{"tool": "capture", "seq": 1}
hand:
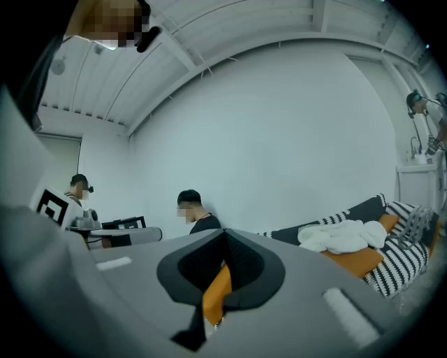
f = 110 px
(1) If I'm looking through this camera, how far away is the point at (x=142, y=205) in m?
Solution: Around 1.704m.
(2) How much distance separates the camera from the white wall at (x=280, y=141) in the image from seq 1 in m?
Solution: Around 0.849m.
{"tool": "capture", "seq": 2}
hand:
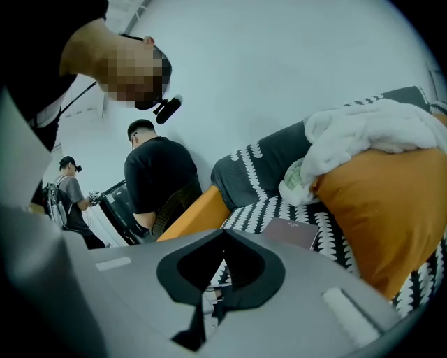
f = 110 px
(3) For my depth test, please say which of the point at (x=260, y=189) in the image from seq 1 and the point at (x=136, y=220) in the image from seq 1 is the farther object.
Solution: The point at (x=136, y=220) in the image from seq 1.
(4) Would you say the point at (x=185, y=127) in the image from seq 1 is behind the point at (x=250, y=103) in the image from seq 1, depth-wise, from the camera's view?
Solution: Yes.
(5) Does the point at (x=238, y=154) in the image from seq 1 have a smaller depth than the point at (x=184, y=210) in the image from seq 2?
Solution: No.
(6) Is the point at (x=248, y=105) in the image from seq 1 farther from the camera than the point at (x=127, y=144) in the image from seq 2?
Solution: No.
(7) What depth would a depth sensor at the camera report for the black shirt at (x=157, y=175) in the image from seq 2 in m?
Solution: Around 0.431m.
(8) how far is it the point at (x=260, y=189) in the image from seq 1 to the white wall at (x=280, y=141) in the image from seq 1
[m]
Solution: Around 0.473m.
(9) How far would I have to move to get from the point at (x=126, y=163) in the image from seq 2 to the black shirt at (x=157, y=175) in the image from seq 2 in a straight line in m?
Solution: Around 0.158m.
